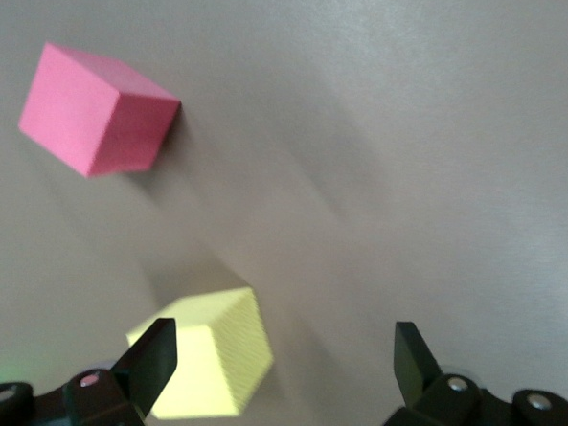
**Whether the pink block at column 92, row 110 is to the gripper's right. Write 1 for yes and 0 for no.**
0

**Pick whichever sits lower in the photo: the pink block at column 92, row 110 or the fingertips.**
The fingertips.

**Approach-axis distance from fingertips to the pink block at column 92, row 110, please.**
6.5 cm.

